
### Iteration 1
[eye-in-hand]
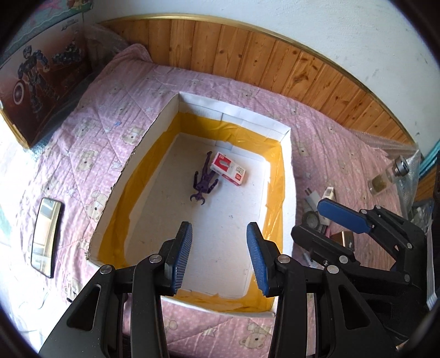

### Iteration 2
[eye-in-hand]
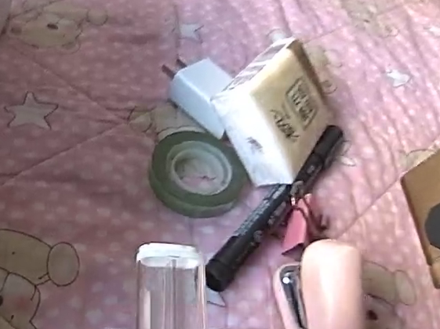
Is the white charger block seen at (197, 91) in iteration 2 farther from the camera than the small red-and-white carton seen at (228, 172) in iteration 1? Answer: No
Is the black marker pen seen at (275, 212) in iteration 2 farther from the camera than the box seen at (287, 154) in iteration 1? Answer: No
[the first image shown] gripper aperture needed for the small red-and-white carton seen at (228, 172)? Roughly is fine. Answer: Around 4cm
